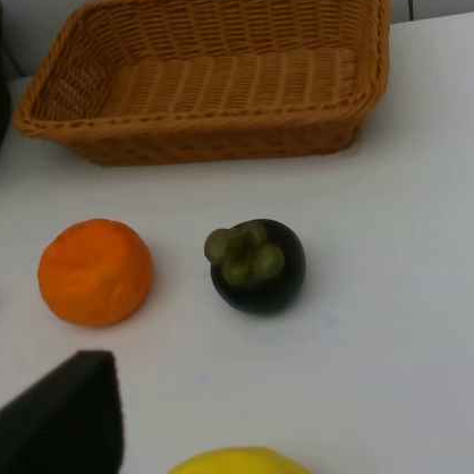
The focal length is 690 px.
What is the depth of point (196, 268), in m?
0.49
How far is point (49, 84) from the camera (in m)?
0.58
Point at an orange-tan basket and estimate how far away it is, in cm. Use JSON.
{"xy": [204, 72], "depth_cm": 66.7}
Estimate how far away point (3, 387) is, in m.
0.45
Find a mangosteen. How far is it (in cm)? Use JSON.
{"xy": [256, 264], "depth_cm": 42.1}
